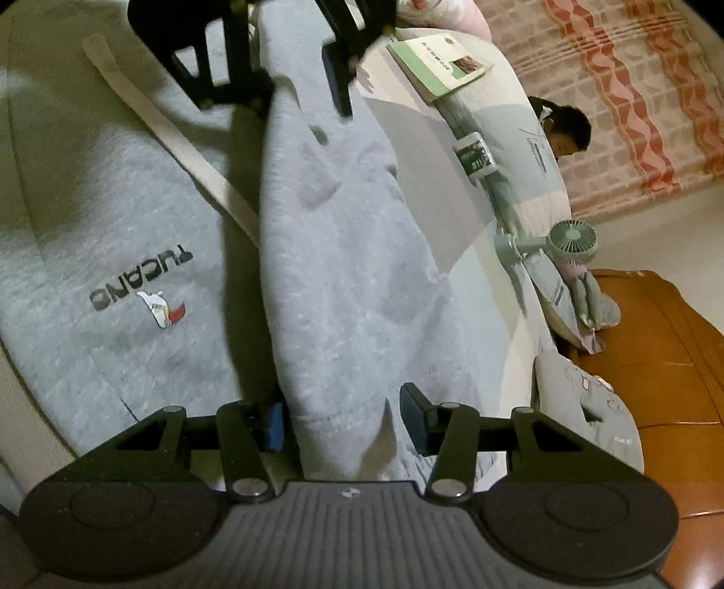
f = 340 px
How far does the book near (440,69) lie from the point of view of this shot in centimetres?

About 59.4 centimeters.

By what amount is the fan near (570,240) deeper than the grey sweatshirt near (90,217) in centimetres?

About 41.9 centimeters.

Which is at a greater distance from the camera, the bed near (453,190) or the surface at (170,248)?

The bed near (453,190).

